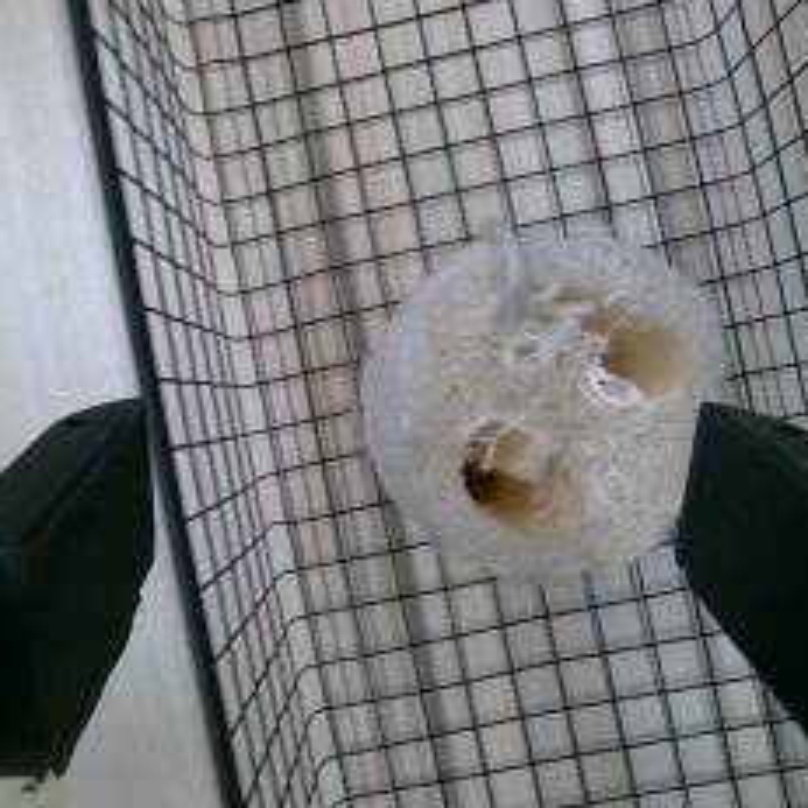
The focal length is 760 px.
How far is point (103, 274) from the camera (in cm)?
21.9
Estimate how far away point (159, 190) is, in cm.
21.8
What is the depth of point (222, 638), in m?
0.22
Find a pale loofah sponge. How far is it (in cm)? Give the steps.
Location: (547, 365)
Opposite edges: (478, 561), (588, 240)
Size in the image = sqrt((588 - 478)^2 + (561 - 240)^2) = 339 px
Actual size ≈ 5.6 cm
Distance = focal length * actual size / size in the image = 760 * 5.6 / 339 = 12.6 cm
